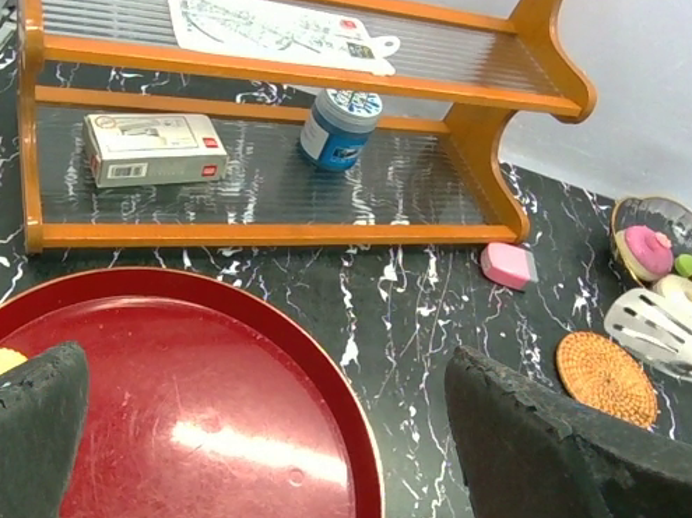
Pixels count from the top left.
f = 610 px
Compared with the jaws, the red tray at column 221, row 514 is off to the left.
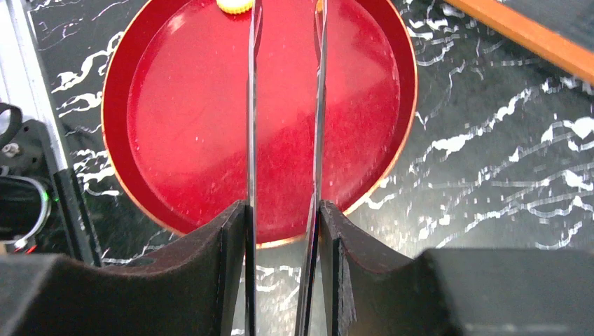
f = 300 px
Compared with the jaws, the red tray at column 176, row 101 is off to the left.
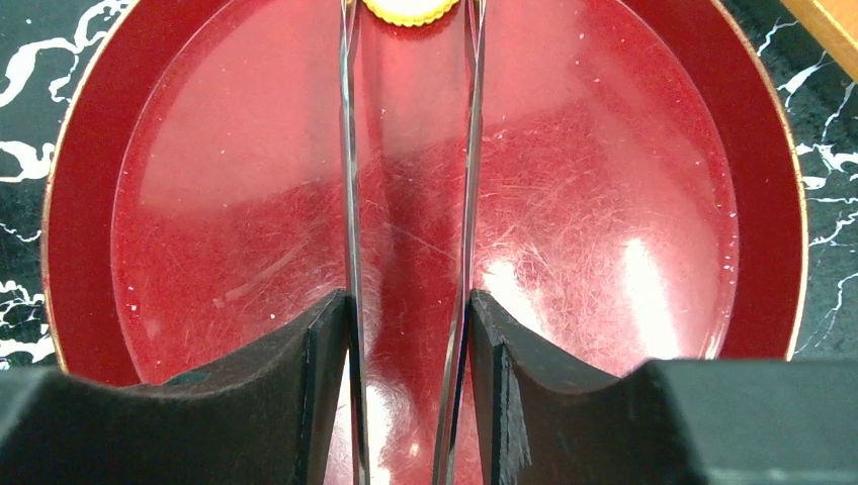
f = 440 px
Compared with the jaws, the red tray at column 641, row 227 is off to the right.
